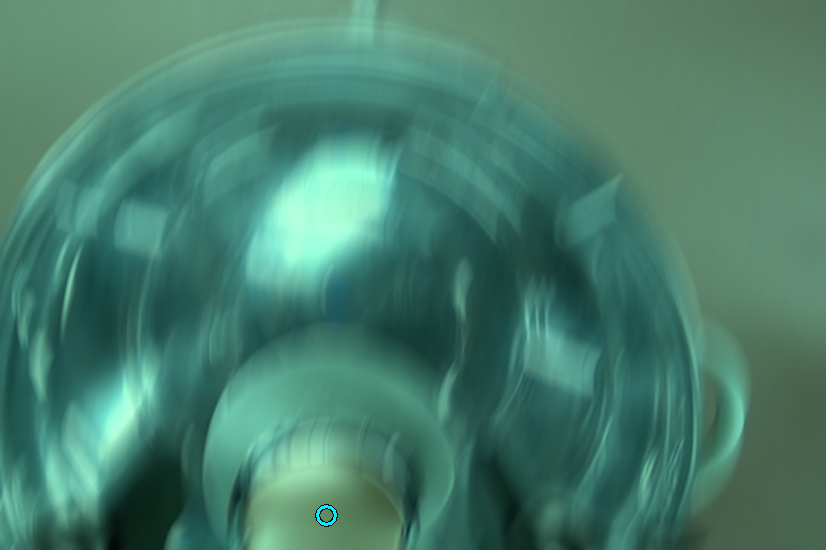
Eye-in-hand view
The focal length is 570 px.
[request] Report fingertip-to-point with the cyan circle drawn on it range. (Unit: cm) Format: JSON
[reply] {"answer_cm": 3.4}
